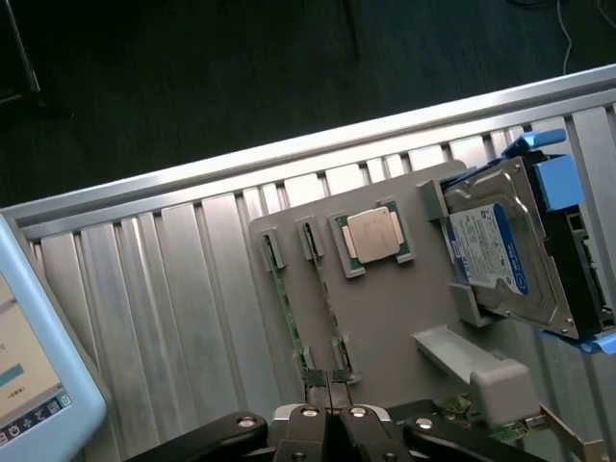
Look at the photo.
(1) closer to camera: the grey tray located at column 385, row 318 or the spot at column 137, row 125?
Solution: The grey tray located at column 385, row 318 is closest.
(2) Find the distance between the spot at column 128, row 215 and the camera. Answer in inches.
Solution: The camera is 14.1 in from the spot at column 128, row 215.
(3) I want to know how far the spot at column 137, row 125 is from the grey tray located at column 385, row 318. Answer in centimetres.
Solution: About 116.7 cm, straight-line.
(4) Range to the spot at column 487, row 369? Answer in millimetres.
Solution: Looks like 214 mm.
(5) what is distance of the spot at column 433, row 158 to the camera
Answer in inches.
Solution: Its depth is about 14.0 in.
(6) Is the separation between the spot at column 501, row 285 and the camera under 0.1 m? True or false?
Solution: False.
